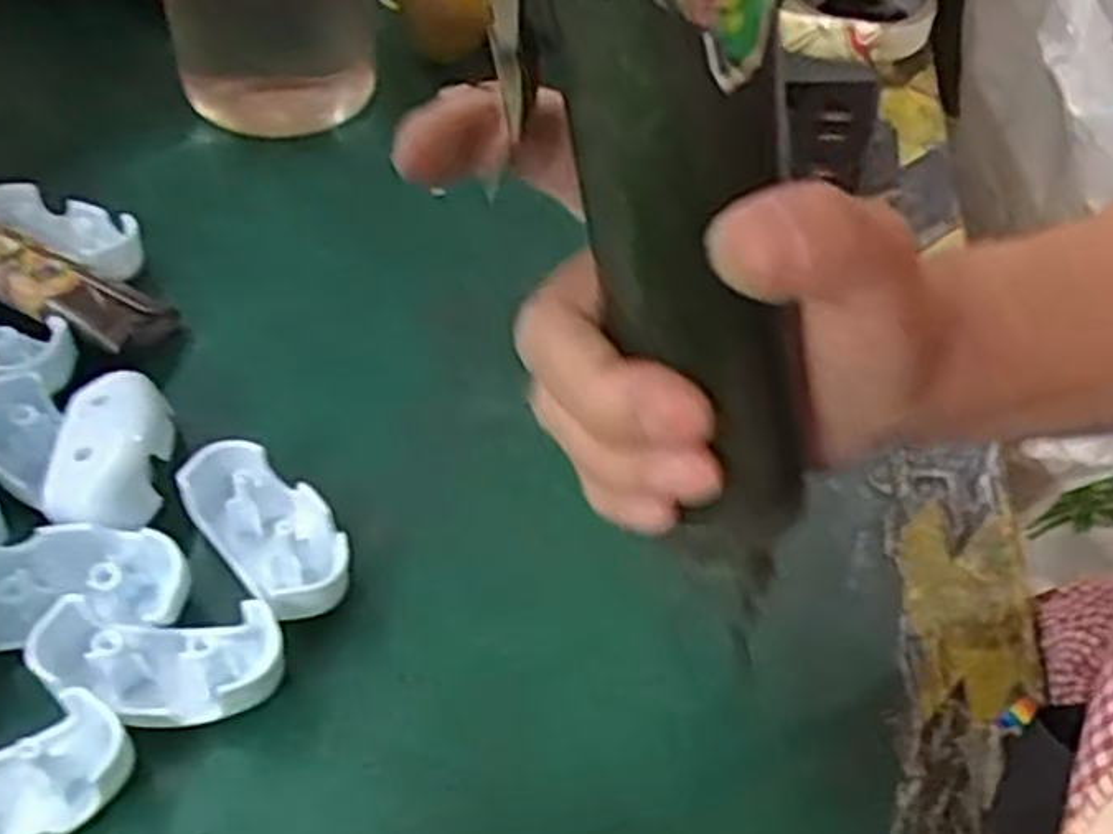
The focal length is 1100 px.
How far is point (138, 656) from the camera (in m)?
0.304
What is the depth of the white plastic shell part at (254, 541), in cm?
34.7
